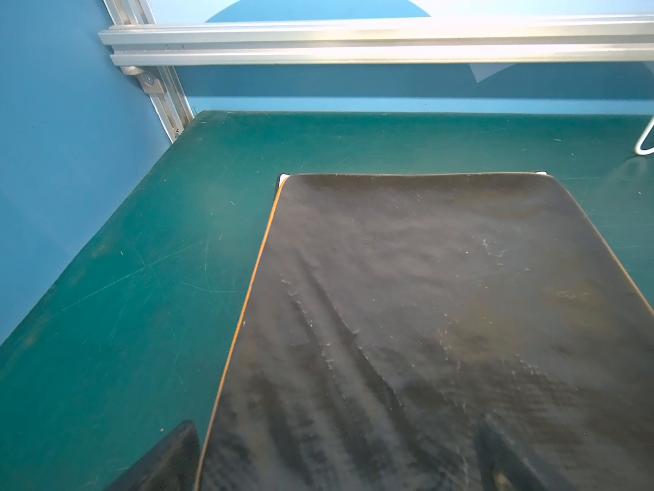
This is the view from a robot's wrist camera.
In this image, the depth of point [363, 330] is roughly 0.137 meters.
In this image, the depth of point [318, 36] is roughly 0.306 meters.
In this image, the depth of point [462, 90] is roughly 0.335 meters.
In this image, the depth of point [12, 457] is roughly 0.144 meters.
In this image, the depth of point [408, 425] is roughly 0.108 meters.
